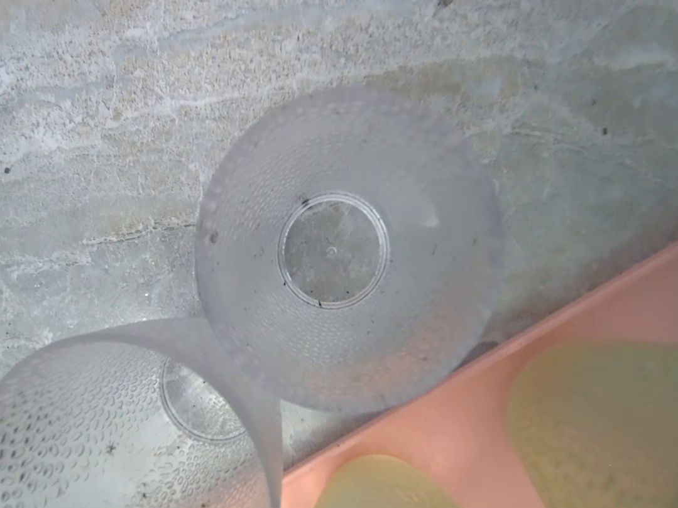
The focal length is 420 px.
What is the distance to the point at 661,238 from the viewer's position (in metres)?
0.190

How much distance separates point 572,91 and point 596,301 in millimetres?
76

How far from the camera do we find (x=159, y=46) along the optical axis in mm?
181

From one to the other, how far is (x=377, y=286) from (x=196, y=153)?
0.095 meters

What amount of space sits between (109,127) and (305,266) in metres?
0.105

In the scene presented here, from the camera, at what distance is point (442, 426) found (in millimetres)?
183

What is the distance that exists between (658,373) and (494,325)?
2.84 inches

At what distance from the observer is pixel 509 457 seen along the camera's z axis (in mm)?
184

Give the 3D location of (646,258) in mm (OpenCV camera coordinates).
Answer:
(111, 3, 183)

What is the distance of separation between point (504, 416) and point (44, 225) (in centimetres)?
21.7

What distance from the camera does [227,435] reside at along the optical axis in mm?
177

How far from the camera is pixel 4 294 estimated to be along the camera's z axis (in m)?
0.178

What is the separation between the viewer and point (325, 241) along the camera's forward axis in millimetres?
183

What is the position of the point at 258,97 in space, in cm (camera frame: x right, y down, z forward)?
(-3.6, -6.1, 18.3)

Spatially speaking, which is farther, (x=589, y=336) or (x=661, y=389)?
(x=589, y=336)

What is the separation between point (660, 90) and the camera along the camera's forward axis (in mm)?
189

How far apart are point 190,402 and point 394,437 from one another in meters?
0.091

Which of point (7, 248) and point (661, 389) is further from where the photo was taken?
point (7, 248)

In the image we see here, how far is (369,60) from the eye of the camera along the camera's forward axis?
18.5 centimetres

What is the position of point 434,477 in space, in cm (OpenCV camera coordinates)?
(3.9, 9.0, 18.3)
